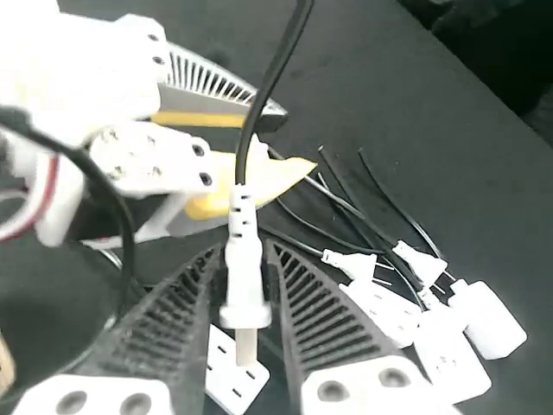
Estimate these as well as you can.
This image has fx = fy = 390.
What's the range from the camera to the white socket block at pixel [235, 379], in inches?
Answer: Looks like 9.2 in.
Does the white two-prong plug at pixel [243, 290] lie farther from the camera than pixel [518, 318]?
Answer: No
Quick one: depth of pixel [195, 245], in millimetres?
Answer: It's 265 mm away.
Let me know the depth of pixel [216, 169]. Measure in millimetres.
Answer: Around 127 mm.
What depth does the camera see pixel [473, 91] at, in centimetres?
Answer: It's 41.8 cm away.
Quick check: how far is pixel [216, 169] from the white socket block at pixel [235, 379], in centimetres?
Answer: roughly 15.7 cm
